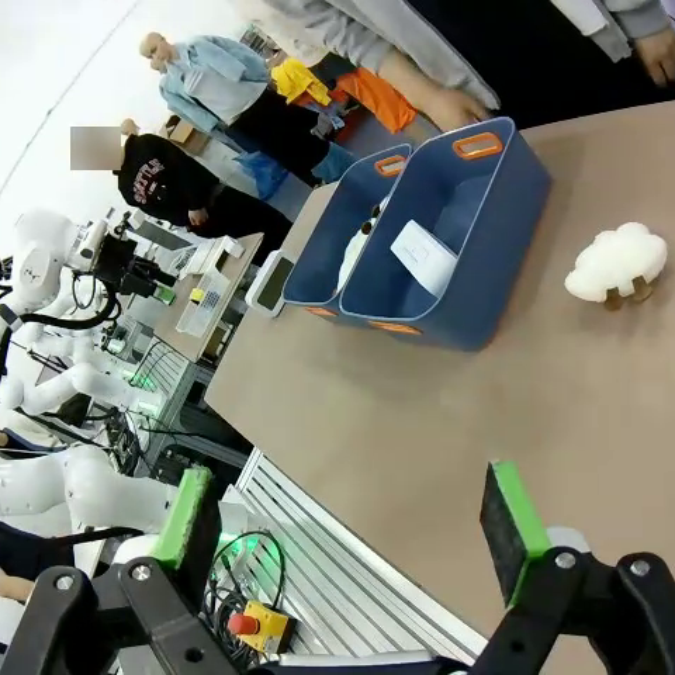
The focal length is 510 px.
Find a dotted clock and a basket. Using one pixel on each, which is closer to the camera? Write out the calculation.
Dotted clock: at (425, 253), depth ≈ 56.5 cm
Basket: at (504, 197), depth ≈ 51.3 cm
Comparison: 51.3 < 56.5
Closer to the camera: basket
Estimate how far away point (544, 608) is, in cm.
7.9
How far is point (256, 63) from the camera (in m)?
2.589
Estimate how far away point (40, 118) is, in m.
3.358
